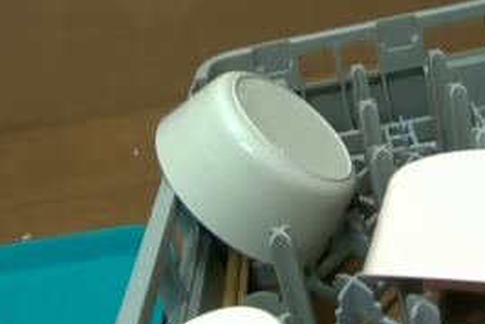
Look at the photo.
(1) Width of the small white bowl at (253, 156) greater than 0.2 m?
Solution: no
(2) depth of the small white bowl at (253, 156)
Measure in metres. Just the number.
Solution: 0.288
